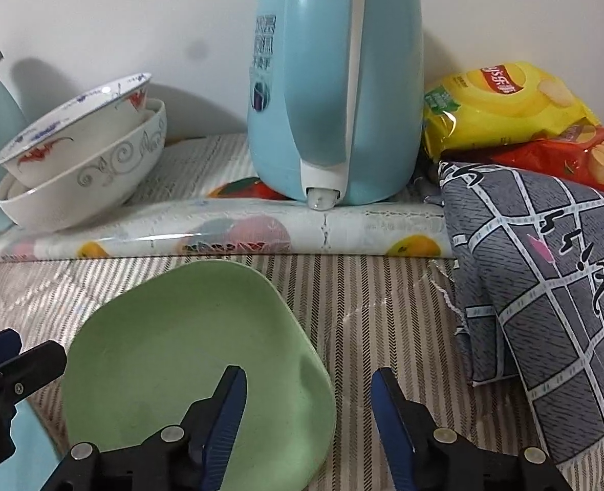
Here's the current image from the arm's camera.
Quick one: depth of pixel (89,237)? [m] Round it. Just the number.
0.22
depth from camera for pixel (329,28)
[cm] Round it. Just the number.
11
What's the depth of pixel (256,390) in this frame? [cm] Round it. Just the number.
16
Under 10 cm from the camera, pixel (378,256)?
no
